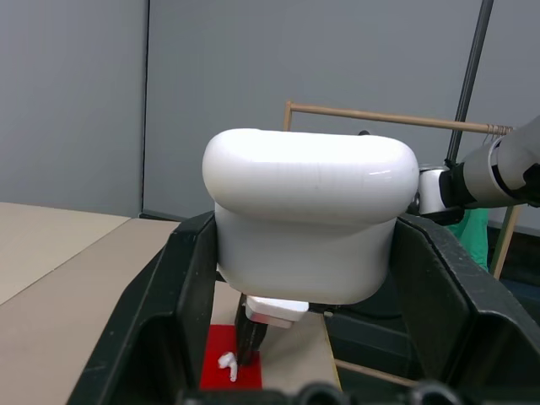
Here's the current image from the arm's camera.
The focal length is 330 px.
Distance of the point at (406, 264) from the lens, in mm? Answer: 83 mm
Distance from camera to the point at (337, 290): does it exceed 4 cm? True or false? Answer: True
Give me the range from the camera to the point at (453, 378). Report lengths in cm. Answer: 6.5 cm
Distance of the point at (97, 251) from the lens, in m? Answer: 0.542 m
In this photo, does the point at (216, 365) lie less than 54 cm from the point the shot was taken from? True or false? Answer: True
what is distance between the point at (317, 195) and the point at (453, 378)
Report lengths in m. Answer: 0.046 m
